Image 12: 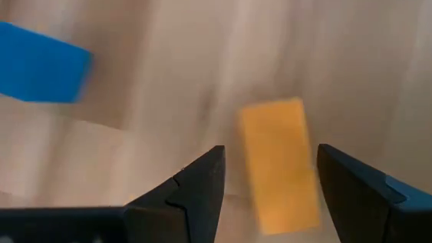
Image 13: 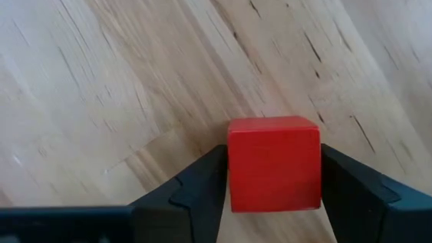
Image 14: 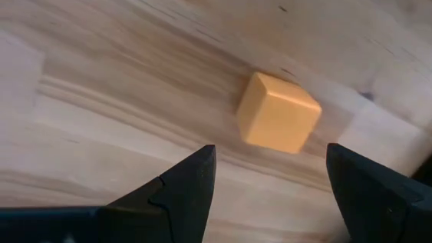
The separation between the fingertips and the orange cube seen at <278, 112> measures 2 cm.
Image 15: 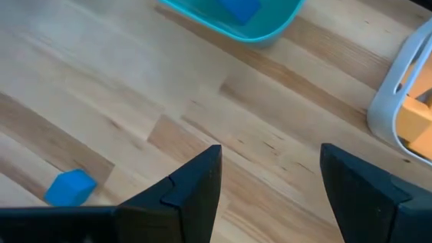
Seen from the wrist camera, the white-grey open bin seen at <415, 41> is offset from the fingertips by 14 cm to the right.
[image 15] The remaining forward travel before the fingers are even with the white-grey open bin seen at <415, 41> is 14 cm.
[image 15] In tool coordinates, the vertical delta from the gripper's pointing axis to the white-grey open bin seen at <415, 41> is 4 cm up.
